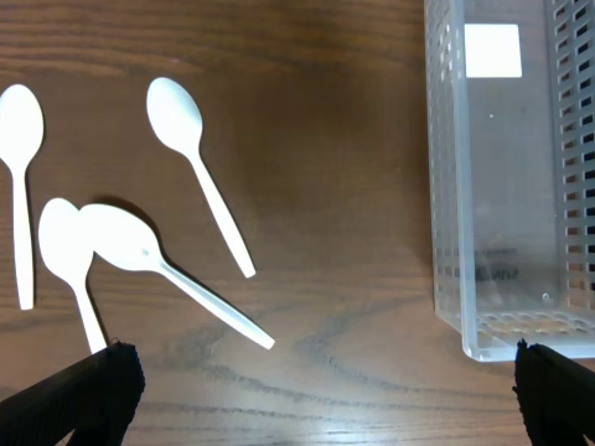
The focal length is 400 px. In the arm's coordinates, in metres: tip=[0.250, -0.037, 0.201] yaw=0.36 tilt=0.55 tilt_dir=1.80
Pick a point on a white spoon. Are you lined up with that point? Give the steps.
White spoon: at (16, 122)
Spot straight below the gripper: (300, 291)
Gap right in the image ≈ -0.215 m
Gap up in the image ≈ 0.125 m
Image right, in the arm's axes = (cos(yaw), sin(yaw)) = (cos(0.36), sin(0.36)) = (0.936, 0.352)
Image up, in the arm's axes = (-sin(yaw), cos(yaw)) = (-0.352, 0.936)
Move = gap right · image right + gap up · image up = -0.215 · (0.936, 0.352) + 0.125 · (-0.352, 0.936) = (-0.245, 0.041) m
Target = tip + move = (0.250, -0.037) + (-0.245, 0.041) = (0.005, 0.004) m
Length of the move = √((-0.245)² + 0.041²) = 0.248 m
Lined up (within 0.02 m)? 0.248 ≥ 0.02, so no
